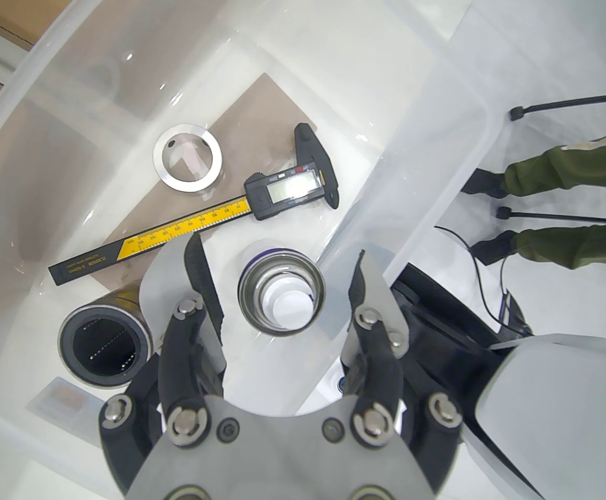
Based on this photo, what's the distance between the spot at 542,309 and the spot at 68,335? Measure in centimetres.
176.3
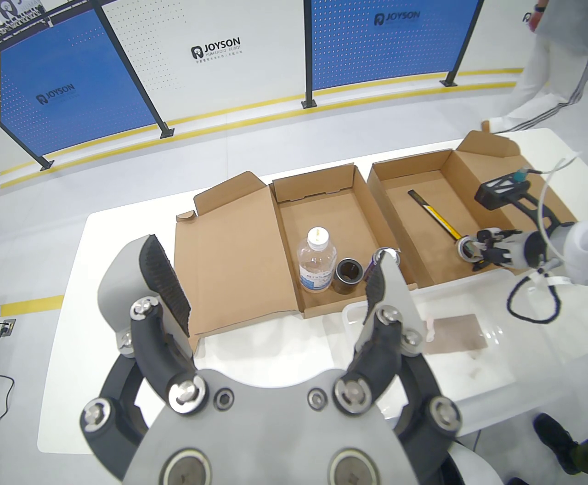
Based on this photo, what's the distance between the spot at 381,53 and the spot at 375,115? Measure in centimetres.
55.6
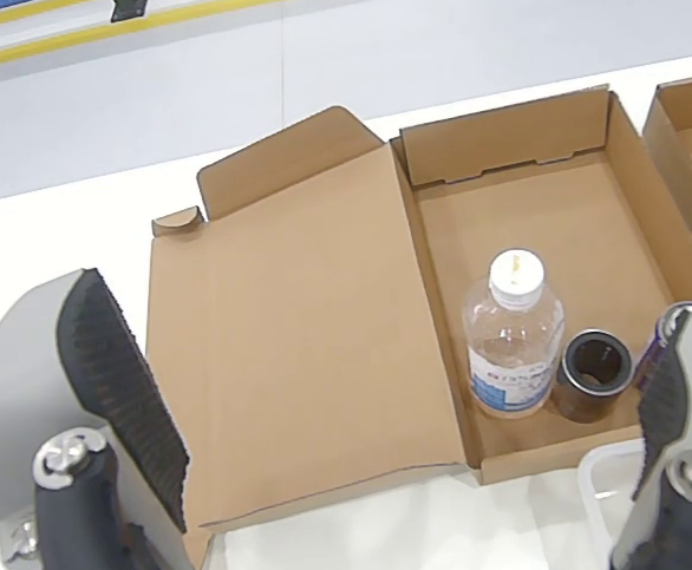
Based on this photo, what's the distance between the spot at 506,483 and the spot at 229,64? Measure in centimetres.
196.9
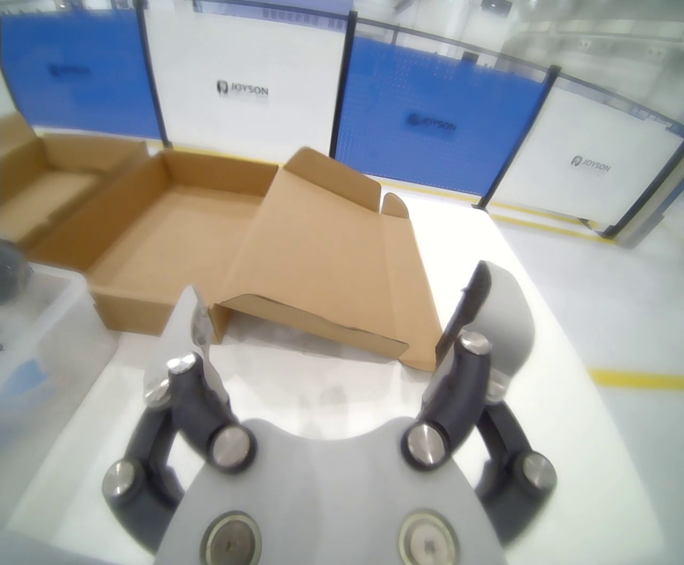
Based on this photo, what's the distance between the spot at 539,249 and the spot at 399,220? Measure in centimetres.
240.2
